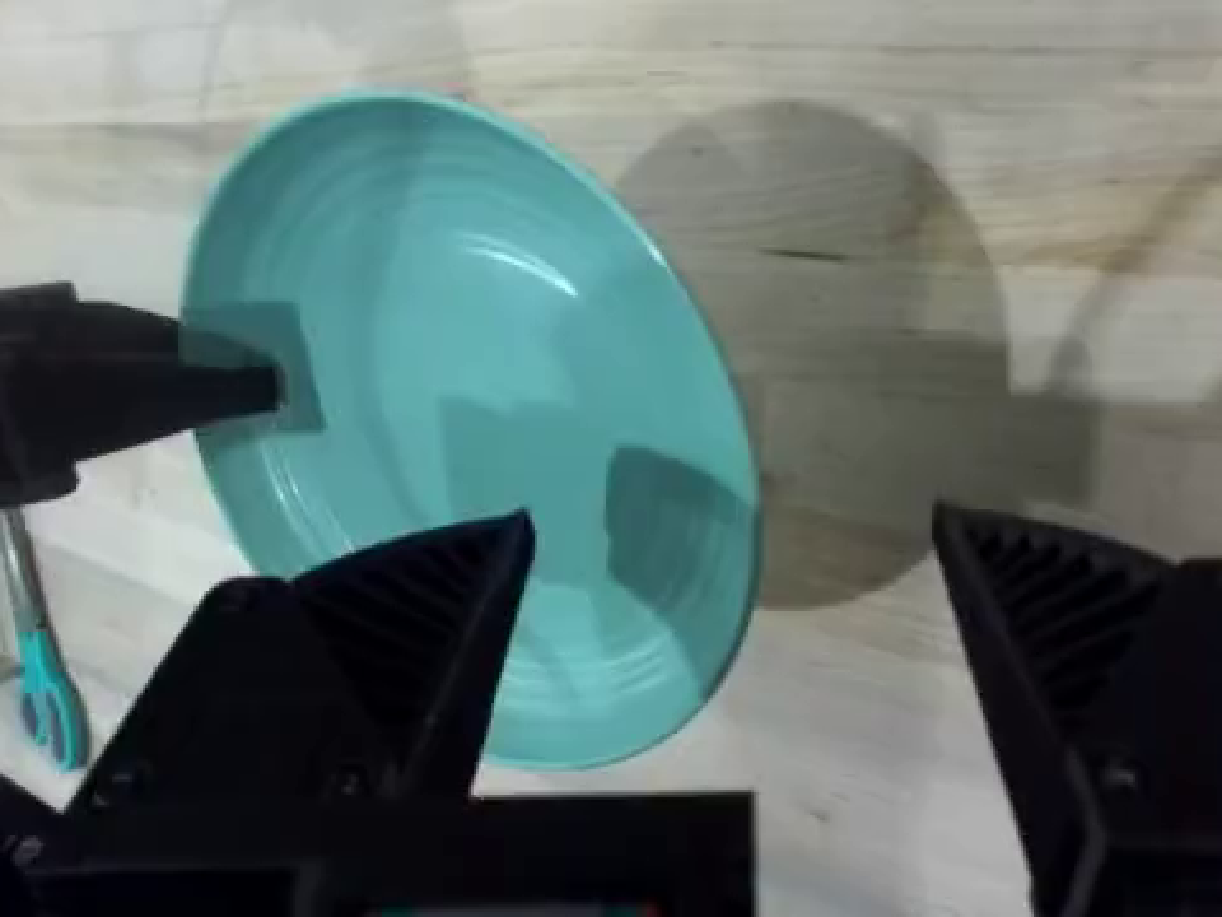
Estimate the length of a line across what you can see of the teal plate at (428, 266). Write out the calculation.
Physical size ≈ 16.9 cm
Edges: (212, 199), (741, 631)
Size in the image = √((741 - 212)² + (631 - 199)²) = 683 px
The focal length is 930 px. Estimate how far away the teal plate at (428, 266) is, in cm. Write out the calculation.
Distance = focal length × physical size / size in the image = 930 × 16.9 / 683 = 23.0 cm
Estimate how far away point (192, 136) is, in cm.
48.7
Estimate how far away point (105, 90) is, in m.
0.52
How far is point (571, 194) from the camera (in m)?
0.20
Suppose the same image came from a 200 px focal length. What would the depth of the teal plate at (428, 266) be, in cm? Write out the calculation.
Distance = focal length × physical size / size in the image = 200 × 16.9 / 683 = 4.9 cm
